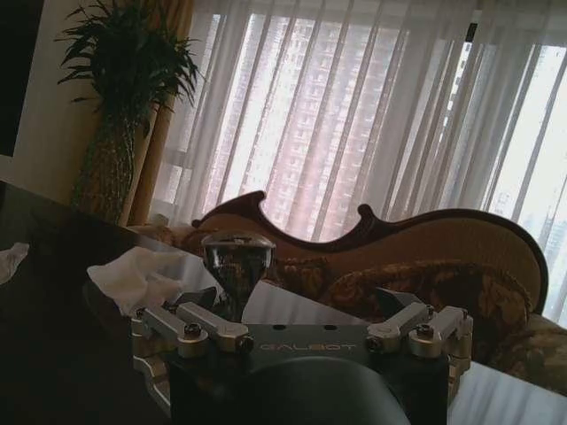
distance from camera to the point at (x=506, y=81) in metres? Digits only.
2.05
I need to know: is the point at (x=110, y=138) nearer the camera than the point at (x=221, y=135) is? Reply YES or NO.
YES.
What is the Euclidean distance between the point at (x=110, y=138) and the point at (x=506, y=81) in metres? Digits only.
2.38
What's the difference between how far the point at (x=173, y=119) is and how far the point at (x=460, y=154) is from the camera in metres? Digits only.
0.66
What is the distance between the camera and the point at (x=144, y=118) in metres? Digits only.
2.13
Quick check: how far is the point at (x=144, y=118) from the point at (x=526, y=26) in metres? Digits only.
2.34
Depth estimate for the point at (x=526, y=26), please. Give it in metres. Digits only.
2.02
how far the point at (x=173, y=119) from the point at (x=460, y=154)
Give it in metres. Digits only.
2.10
